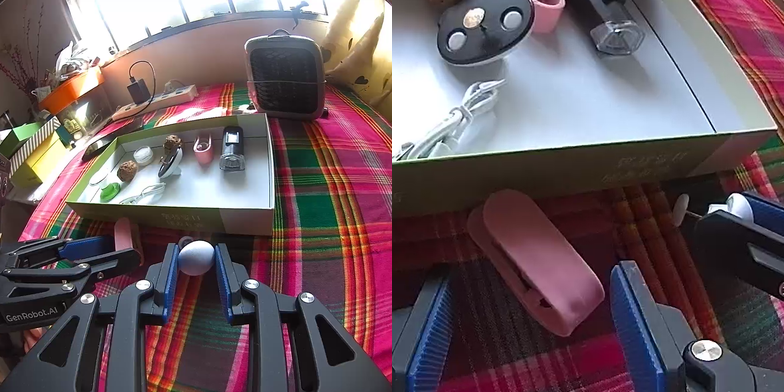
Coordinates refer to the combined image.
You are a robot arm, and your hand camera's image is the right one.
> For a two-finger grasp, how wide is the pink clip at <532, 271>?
24 millimetres
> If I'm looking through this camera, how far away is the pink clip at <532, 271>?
116 millimetres
